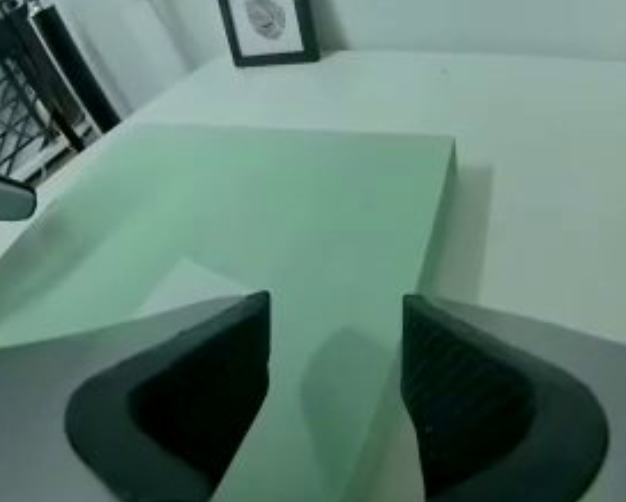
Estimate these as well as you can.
> Is it the spot at pixel [495, 272] or the spot at pixel [581, 309] that's farther from the camera?
(A) the spot at pixel [495, 272]
(B) the spot at pixel [581, 309]
A
> Please report the distance between the lens and the spot at pixel [72, 130].
(A) 164.9 centimeters
(B) 263.6 centimeters
(C) 103.2 centimeters
C
> what is distance of the spot at pixel [594, 208] to the camera
(A) 26.4 centimeters
(B) 17.3 centimeters
(C) 11.3 centimeters
B
> What's the camera depth reading for the spot at pixel [125, 95]?
(A) 106.2 centimeters
(B) 231.1 centimeters
(C) 48.8 centimeters
A
